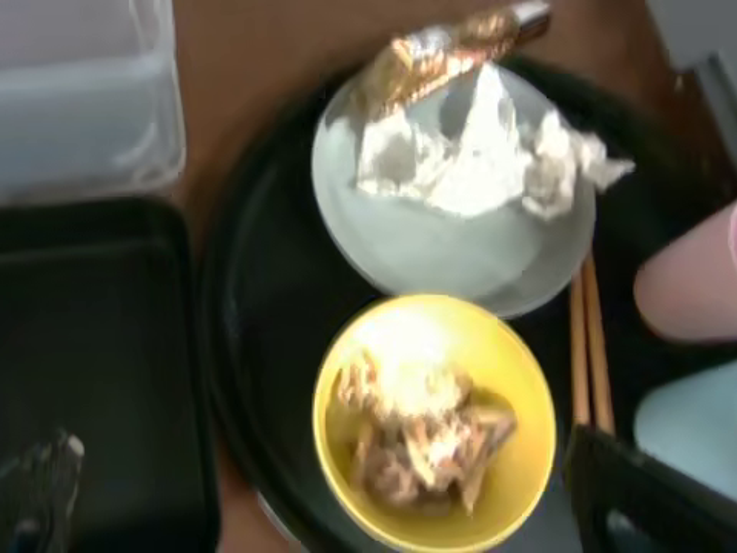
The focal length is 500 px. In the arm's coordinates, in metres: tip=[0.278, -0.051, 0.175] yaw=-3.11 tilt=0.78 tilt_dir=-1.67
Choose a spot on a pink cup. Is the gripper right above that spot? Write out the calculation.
Pink cup: pixel (727, 286)
Spot straight below the gripper: (274, 447)
Offset right in the image ≈ 0.227 m
Offset up in the image ≈ 0.081 m
Image right, in the arm's axes = (cos(yaw), sin(yaw)) = (cos(-3.11), sin(-3.11)) = (-1.000, -0.032)
Image up, in the arm's axes = (-sin(yaw), cos(yaw)) = (0.032, -1.000)
Move = offset right · image right + offset up · image up = 0.227 · (-1.000, -0.032) + 0.081 · (0.032, -1.000) = (-0.224, -0.088) m
Target = tip + move = (0.278, -0.051) + (-0.224, -0.088) = (0.054, -0.139) m
Length of the move = √((-0.224)² + (-0.088)²) = 0.241 m
Lined up (within 0.02 m)? 0.241 ≥ 0.02, so no
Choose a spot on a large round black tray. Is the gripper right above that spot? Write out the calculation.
Large round black tray: pixel (286, 292)
Spot straight below the gripper: (274, 447)
Offset right in the image ≈ 0.003 m
Offset up in the image ≈ 0.087 m
Image right, in the arm's axes = (cos(yaw), sin(yaw)) = (cos(-3.11), sin(-3.11)) = (-1.000, -0.032)
Image up, in the arm's axes = (-sin(yaw), cos(yaw)) = (0.032, -1.000)
Move = offset right · image right + offset up · image up = 0.003 · (-1.000, -0.032) + 0.087 · (0.032, -1.000) = (0.000, -0.087) m
Target = tip + move = (0.278, -0.051) + (0.000, -0.087) = (0.278, -0.138) m
Length of the move = √(0.000² + (-0.087)²) = 0.087 m
Lined up (within 0.02 m)? 0.087 ≥ 0.02, so no
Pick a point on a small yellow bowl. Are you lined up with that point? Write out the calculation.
Small yellow bowl: pixel (412, 327)
Spot straight below the gripper: (274, 447)
Offset right in the image ≈ 0.072 m
Offset up in the image ≈ 0.063 m
Image right, in the arm's axes = (cos(yaw), sin(yaw)) = (cos(-3.11), sin(-3.11)) = (-1.000, -0.032)
Image up, in the arm's axes = (-sin(yaw), cos(yaw)) = (0.032, -1.000)
Move = offset right · image right + offset up · image up = 0.072 · (-1.000, -0.032) + 0.063 · (0.032, -1.000) = (-0.070, -0.065) m
Target = tip + move = (0.278, -0.051) + (-0.070, -0.065) = (0.208, -0.116) m
Length of the move = √((-0.070)² + (-0.065)²) = 0.096 m
Lined up (within 0.02 m)? 0.096 ≥ 0.02, so no
